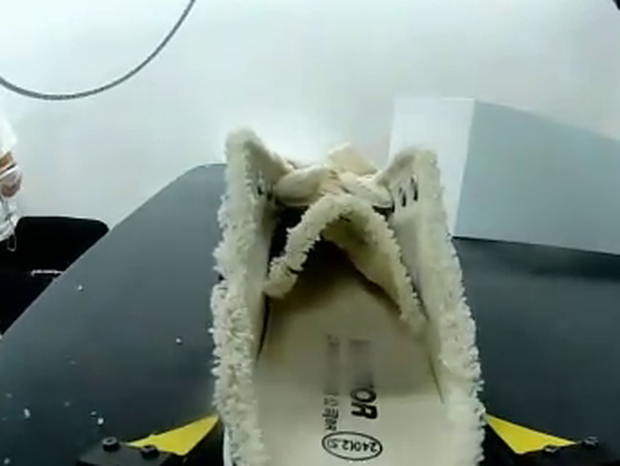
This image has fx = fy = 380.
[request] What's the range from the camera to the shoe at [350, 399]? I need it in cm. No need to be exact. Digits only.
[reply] 11
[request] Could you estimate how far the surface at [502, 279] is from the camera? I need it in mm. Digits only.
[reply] 280
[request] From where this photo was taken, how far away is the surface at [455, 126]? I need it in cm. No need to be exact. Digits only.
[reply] 37
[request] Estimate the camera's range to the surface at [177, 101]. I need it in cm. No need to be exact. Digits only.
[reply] 139
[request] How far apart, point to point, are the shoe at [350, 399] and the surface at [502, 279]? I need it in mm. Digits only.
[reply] 220
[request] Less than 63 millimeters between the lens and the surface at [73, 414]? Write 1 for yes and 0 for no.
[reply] 0
